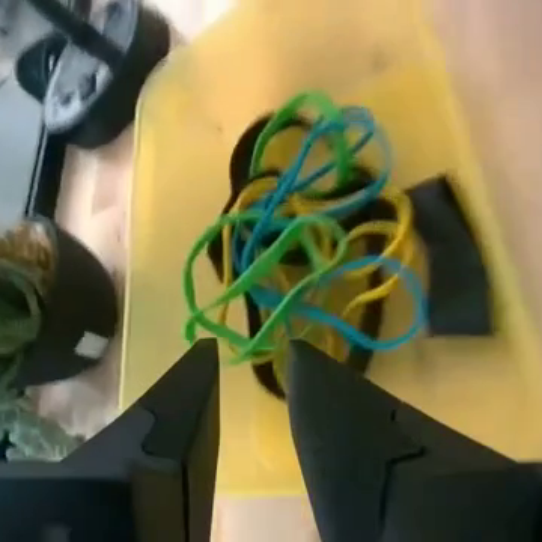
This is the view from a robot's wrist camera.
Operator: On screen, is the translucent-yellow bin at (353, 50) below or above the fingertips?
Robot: above
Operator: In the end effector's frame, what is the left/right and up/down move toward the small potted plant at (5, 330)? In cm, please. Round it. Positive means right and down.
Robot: [-11, 5]
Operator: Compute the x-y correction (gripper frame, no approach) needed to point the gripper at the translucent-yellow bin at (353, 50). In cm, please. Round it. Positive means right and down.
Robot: [5, -8]
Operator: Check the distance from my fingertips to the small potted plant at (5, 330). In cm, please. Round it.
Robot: 16
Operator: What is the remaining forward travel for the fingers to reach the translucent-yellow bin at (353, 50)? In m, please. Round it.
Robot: 0.14
